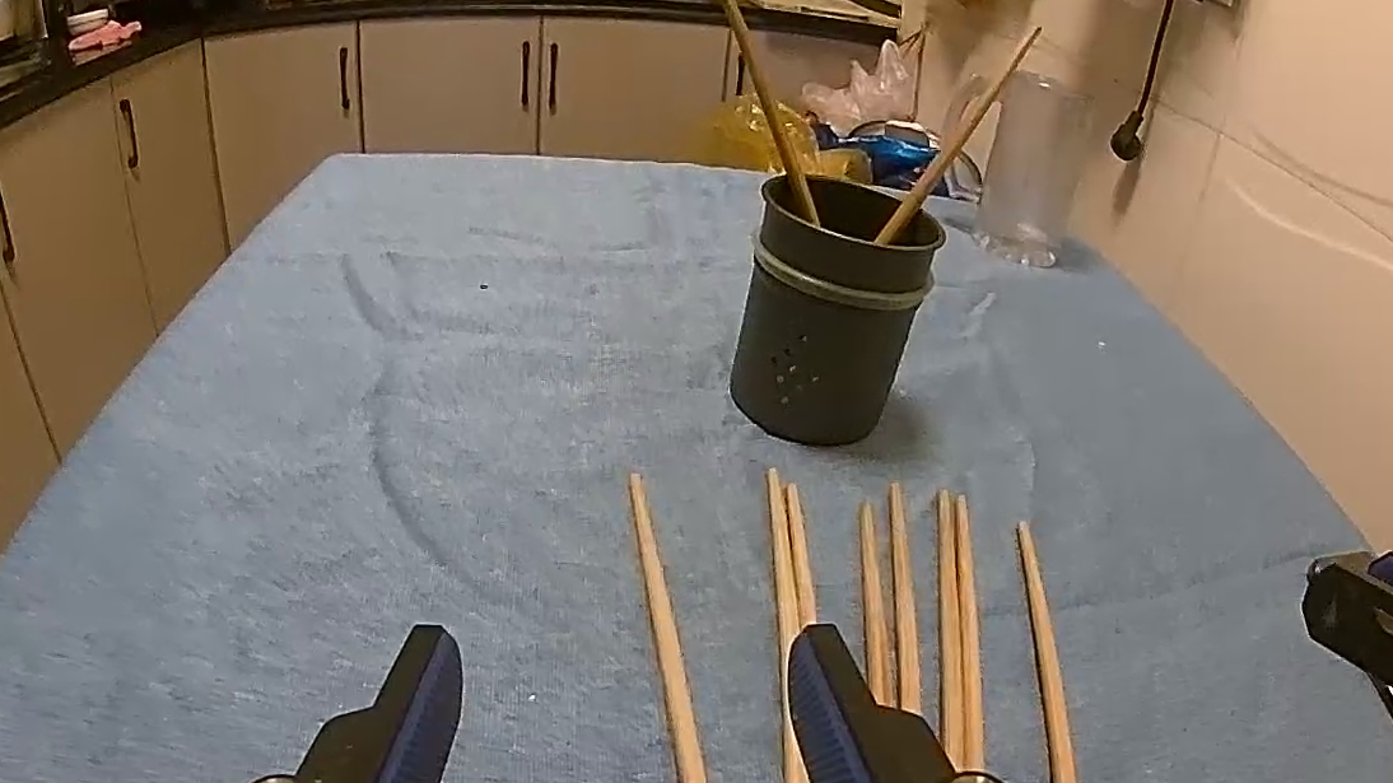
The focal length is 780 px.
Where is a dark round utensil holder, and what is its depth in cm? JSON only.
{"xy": [834, 302], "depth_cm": 30.0}
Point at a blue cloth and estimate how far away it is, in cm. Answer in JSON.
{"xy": [403, 411], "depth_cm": 33.6}
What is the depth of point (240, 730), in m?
0.199
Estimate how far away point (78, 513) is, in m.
0.258
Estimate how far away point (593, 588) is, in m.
0.264
